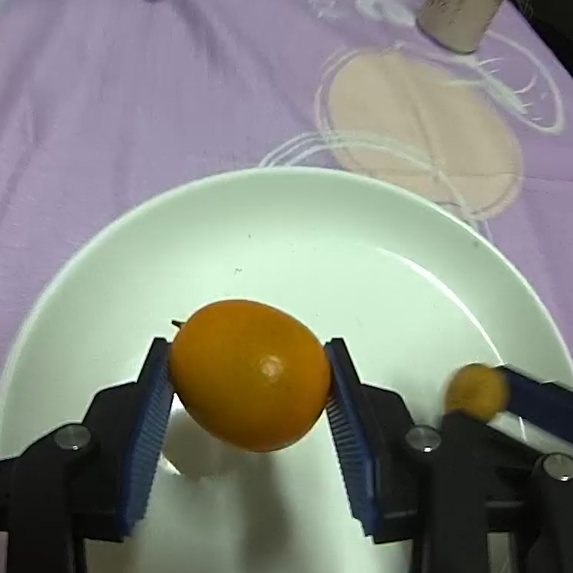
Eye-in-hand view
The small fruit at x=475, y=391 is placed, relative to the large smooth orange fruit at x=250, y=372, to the right in this shot.
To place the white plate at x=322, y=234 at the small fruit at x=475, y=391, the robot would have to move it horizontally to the right in the image.
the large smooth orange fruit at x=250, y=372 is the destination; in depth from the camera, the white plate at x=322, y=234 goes closer
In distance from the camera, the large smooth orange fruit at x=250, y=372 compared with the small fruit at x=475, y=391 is closer.
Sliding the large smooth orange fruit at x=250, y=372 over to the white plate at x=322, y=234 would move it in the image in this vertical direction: up.
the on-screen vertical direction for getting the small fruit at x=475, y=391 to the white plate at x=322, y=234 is up
